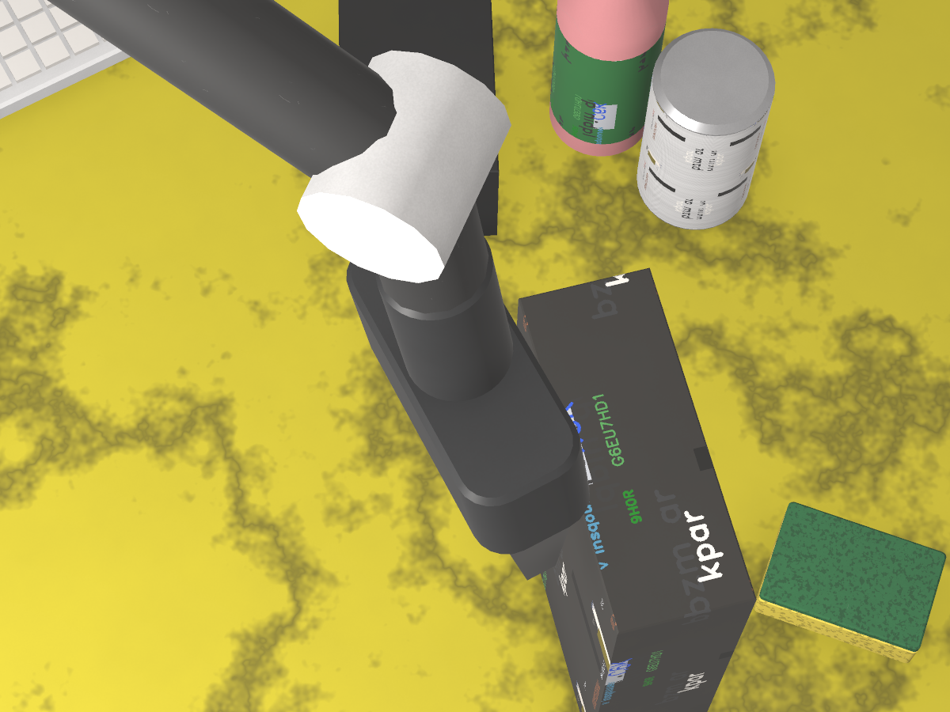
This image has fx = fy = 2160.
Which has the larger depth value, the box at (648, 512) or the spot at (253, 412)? the spot at (253, 412)
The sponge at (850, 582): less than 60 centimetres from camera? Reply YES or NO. NO
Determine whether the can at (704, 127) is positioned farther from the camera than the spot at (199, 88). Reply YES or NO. YES
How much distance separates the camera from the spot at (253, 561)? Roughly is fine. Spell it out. one hundred eighteen centimetres
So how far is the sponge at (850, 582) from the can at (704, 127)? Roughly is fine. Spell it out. twenty-five centimetres
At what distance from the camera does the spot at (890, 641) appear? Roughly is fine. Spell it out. one hundred thirteen centimetres
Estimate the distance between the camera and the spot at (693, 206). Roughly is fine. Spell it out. one hundred twenty-three centimetres
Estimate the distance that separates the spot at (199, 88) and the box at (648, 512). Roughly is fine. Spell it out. thirty-five centimetres
